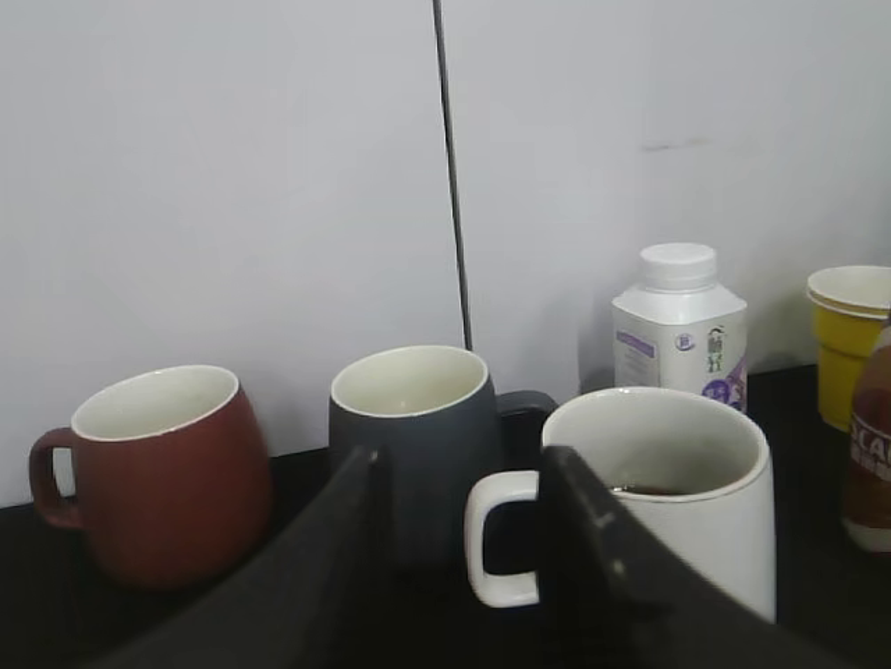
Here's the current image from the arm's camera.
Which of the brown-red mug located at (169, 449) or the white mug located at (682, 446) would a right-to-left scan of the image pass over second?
the brown-red mug

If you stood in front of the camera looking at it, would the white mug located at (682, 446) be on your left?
yes

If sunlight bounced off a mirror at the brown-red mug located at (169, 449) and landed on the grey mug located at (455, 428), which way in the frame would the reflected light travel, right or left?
right

